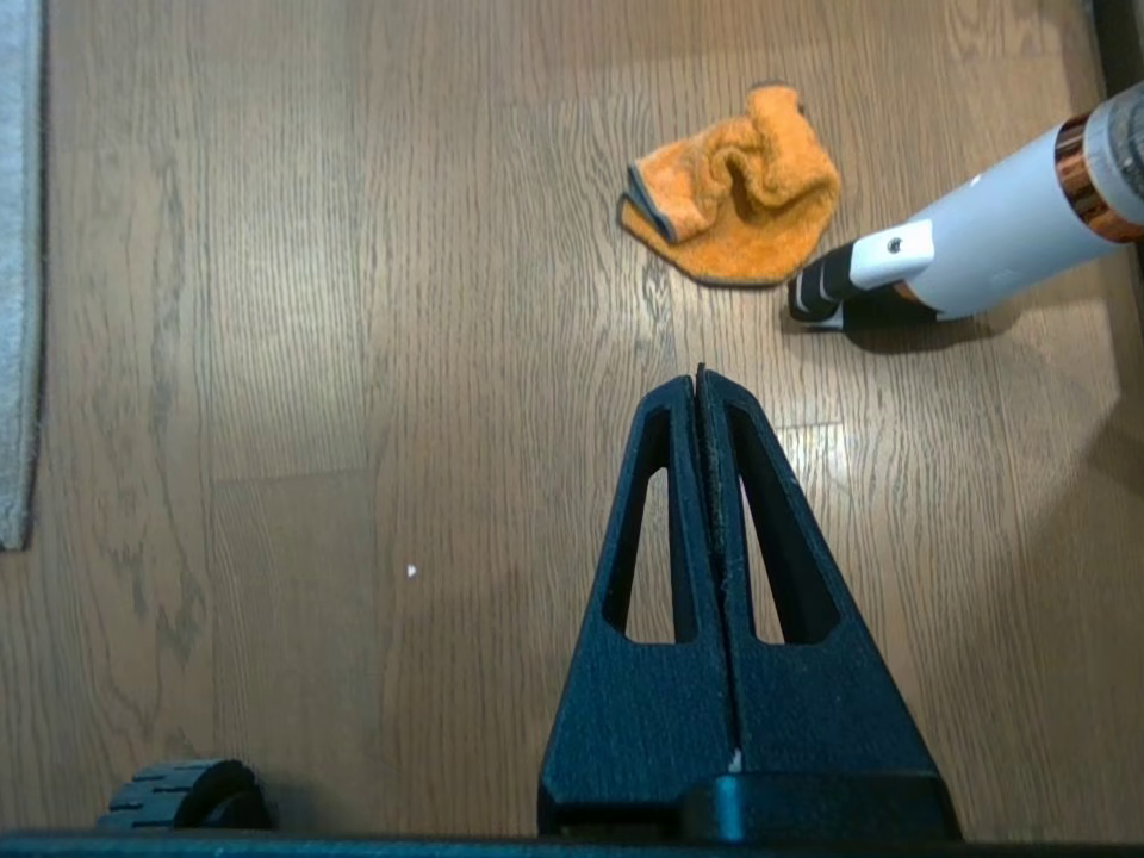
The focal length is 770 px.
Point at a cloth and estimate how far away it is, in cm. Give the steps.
Position in the image: (735, 188)
Endpoints: (657, 254), (826, 150)
Size in pixels = √((826 − 657)² + (254 − 150)²) = 198 px
Actual size ≈ 15.2 cm
Depth = focal length × actual size / size in pixels = 770 × 15.2 / 198 = 59.1 cm
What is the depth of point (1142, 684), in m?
0.577
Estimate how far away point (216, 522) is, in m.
0.612
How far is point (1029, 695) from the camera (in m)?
0.580
